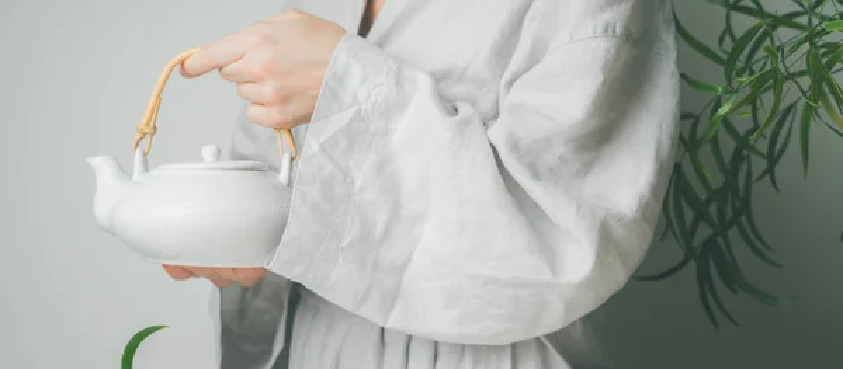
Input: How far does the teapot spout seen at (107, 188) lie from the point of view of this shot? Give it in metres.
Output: 1.026 metres
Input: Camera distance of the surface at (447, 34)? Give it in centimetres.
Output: 106.5 centimetres
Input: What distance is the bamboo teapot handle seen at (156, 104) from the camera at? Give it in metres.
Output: 1.032 metres
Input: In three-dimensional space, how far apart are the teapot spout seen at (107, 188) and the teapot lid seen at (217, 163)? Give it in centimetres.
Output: 9.8 centimetres
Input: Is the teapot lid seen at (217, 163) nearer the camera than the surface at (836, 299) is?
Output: Yes
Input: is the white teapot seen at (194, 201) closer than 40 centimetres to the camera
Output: No
